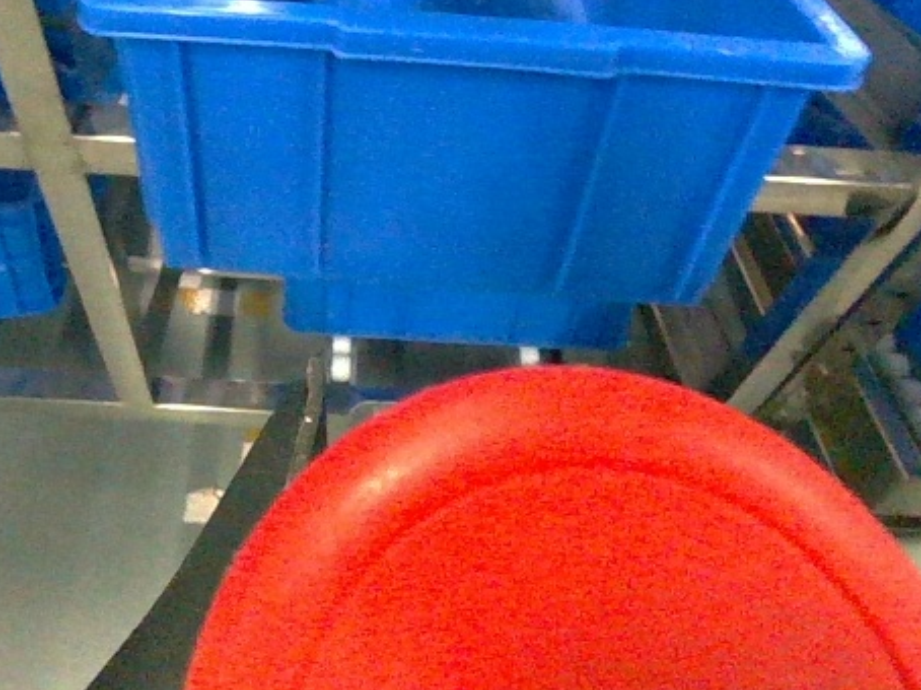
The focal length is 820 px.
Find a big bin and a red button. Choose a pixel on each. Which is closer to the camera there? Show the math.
Big bin: pixel (461, 70), depth ≈ 36.5 cm
Red button: pixel (593, 546), depth ≈ 8.2 cm
Comparison: 8.2 < 36.5
Closer: red button
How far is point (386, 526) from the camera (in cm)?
8.4
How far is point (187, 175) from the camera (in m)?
0.415
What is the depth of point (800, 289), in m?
0.763
